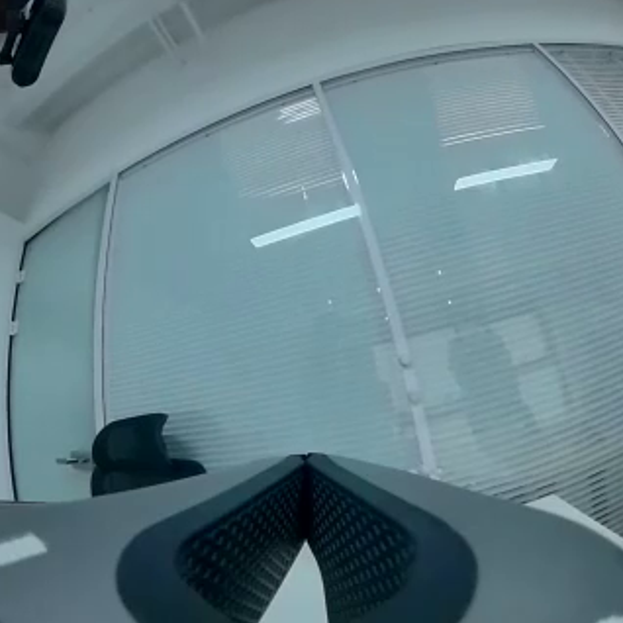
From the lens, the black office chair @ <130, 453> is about 74.2 centimetres away.
